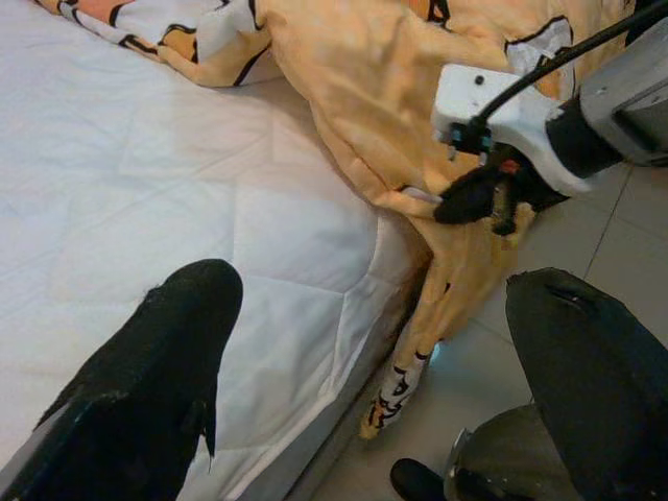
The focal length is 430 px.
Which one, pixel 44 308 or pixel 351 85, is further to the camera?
pixel 351 85

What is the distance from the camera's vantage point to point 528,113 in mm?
235

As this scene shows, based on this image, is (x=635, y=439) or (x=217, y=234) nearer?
(x=635, y=439)

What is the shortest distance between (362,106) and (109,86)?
0.734 ft

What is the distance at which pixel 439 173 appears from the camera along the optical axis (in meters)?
0.34

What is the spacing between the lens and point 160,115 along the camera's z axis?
346 mm

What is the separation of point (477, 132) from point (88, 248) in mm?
244

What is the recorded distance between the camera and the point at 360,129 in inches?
12.45

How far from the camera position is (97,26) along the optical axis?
1.335 feet

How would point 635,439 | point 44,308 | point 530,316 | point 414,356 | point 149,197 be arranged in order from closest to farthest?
1. point 635,439
2. point 530,316
3. point 44,308
4. point 149,197
5. point 414,356

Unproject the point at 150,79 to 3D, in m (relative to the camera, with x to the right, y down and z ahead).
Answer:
(-0.163, -0.154, 0.372)

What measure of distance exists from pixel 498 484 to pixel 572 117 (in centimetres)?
34.1

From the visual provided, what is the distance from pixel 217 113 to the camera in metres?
0.35

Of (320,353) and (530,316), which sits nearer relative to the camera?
(530,316)

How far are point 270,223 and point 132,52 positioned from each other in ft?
0.80

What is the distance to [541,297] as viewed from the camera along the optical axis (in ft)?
0.29

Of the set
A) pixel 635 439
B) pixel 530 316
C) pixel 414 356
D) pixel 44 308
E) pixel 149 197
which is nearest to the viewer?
pixel 635 439

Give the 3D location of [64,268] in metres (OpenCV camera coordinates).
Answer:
(-0.164, 0.009, 0.256)

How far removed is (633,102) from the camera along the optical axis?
19.9cm

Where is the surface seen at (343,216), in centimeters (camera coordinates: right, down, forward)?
(0.5, -2.7, 30.8)

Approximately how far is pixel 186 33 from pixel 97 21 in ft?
0.33

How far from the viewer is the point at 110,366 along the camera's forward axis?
61 mm

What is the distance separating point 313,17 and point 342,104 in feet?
0.21
